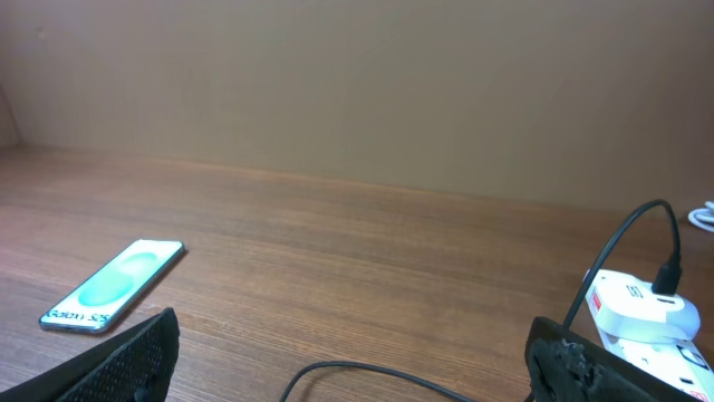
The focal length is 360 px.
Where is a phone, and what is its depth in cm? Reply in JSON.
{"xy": [87, 310], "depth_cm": 34.3}
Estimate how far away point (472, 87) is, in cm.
53.5
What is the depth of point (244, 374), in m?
0.291
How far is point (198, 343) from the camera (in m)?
0.318
